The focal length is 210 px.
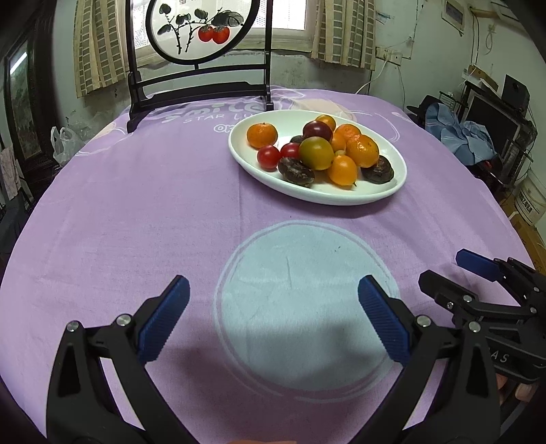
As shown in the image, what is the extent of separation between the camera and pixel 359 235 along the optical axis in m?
0.198

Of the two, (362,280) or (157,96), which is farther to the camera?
(157,96)

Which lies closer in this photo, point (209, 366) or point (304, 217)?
point (209, 366)

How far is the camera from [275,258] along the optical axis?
7.06 inches

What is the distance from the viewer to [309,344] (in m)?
0.129

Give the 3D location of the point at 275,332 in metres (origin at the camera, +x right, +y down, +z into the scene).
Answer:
(0.002, 0.083, 0.135)

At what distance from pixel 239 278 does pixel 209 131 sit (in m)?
0.278

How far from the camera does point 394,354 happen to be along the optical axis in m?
0.061

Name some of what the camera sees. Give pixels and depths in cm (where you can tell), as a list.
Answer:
- dark purple fruit (317, 130): 23.8 cm
- white oval plate (392, 191): 19.8 cm
- round painted screen (201, 30)
- greenish-yellow fruit (316, 153): 21.4 cm

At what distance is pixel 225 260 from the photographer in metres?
0.176

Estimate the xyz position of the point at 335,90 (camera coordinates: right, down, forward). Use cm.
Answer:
(35.5, -71.0, 99.2)

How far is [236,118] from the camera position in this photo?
37.9 cm

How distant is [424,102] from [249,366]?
138.3 cm

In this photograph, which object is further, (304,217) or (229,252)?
(304,217)

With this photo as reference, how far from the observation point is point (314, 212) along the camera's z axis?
0.218m

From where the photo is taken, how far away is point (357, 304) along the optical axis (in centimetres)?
15.1

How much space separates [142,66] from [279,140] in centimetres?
104.9

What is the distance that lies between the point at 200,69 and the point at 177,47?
0.314 ft
